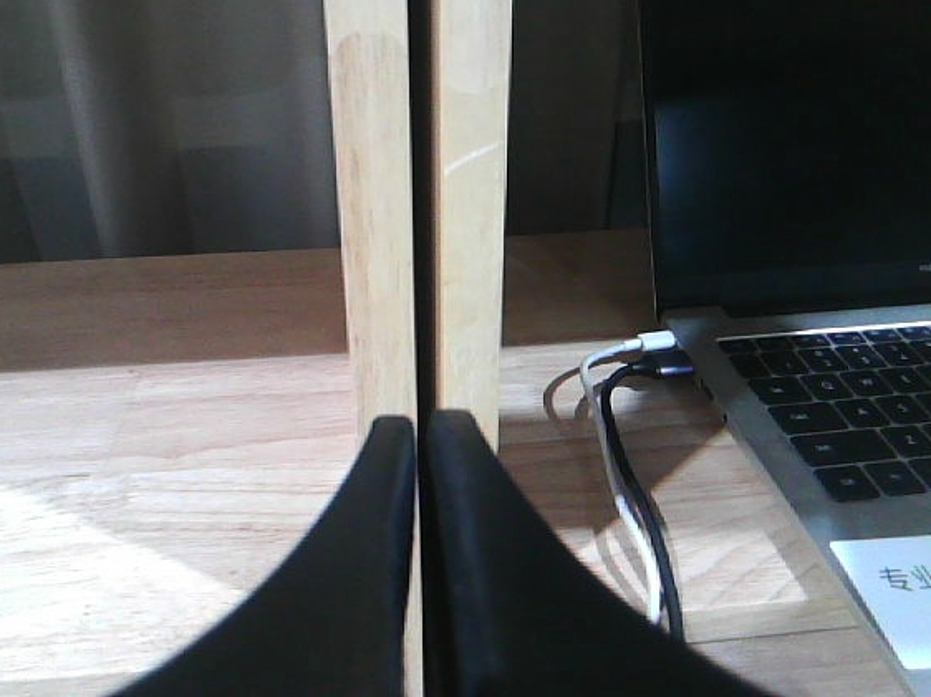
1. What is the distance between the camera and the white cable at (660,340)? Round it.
40 cm
